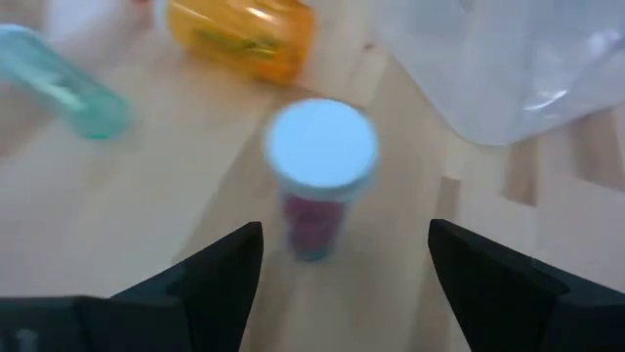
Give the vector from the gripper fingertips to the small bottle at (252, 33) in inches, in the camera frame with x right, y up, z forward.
(-1.5, 3.3, 1.3)
